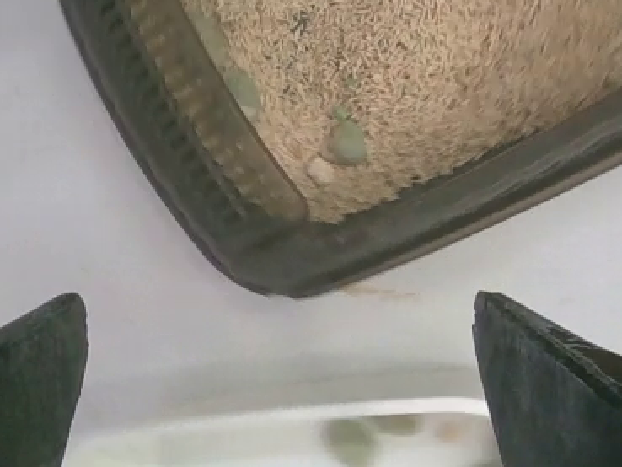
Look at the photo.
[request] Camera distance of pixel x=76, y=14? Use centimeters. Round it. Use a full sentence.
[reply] Looking through the camera, pixel x=76, y=14 is about 35 cm away.
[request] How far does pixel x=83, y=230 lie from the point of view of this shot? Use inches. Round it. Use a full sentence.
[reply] The depth of pixel x=83, y=230 is 19 in.
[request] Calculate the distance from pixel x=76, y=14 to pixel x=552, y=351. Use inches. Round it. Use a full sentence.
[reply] Pixel x=76, y=14 and pixel x=552, y=351 sit about 13 in from each other.
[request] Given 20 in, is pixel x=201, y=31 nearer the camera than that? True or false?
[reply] true
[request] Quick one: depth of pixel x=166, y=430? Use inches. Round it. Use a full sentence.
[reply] Along the camera's viewing axis, pixel x=166, y=430 is 19 in out.
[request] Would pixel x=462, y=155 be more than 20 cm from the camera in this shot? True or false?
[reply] true
